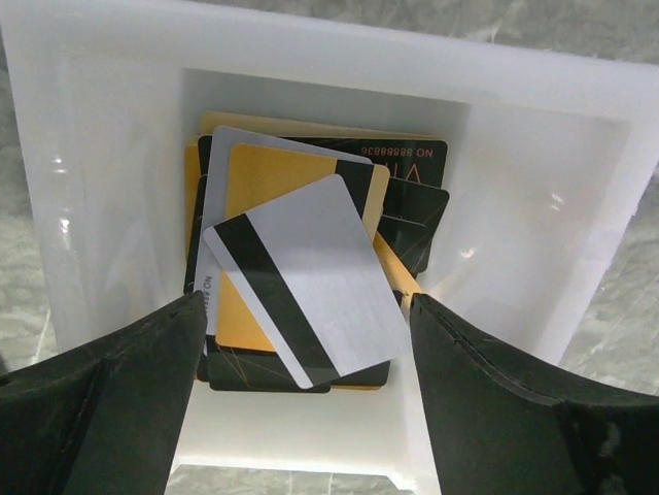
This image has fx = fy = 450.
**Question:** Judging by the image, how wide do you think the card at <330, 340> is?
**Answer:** 5.0 cm

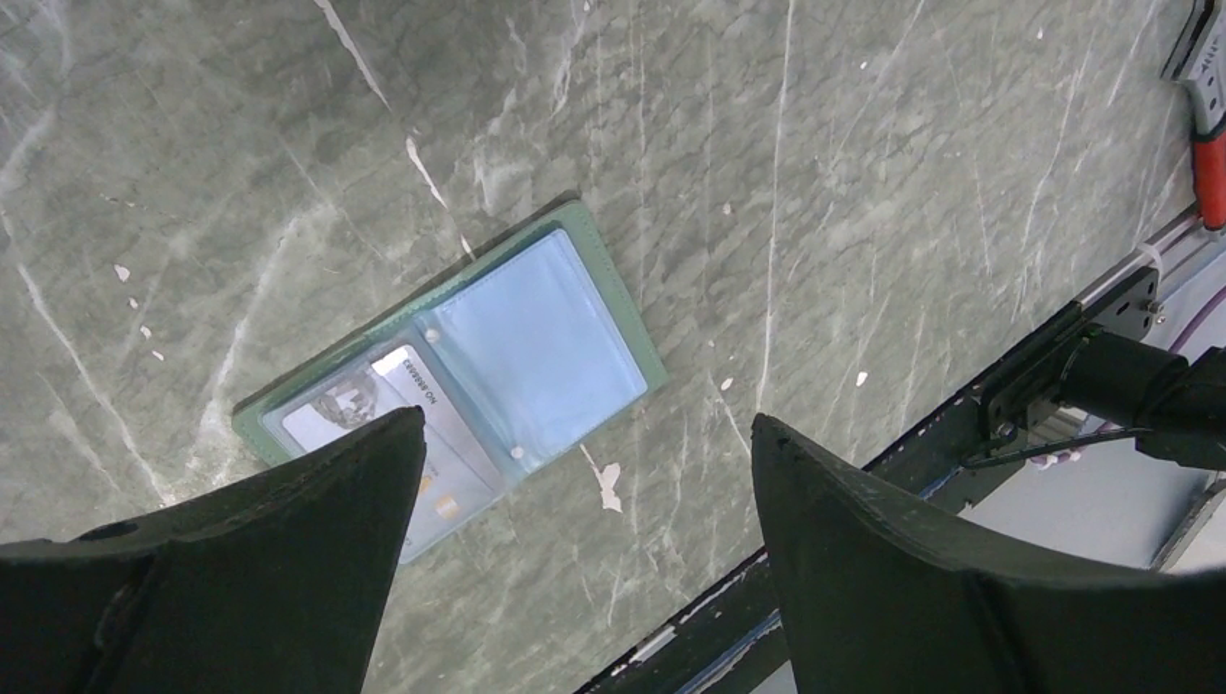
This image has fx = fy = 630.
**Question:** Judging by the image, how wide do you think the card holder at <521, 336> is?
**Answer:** 7.1 cm

